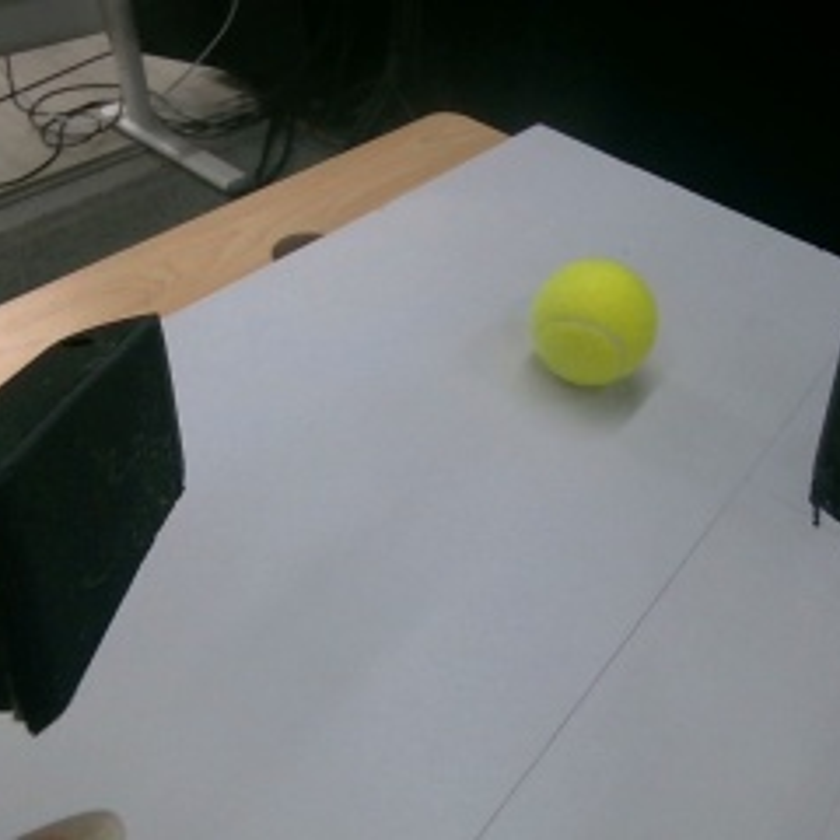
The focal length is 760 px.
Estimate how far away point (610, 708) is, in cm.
29.2
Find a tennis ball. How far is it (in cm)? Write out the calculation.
Position in the image: (593, 316)
Opposite edges: (530, 322), (656, 322)
Span in pixels = 656 - 530 = 126 px
Physical span ≈ 6.4 cm
Distance from the camera = focal length · physical span / span in pixels = 760 · 6.4 / 126 = 38.6 cm
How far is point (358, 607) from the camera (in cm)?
31.0
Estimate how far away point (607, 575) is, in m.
0.335
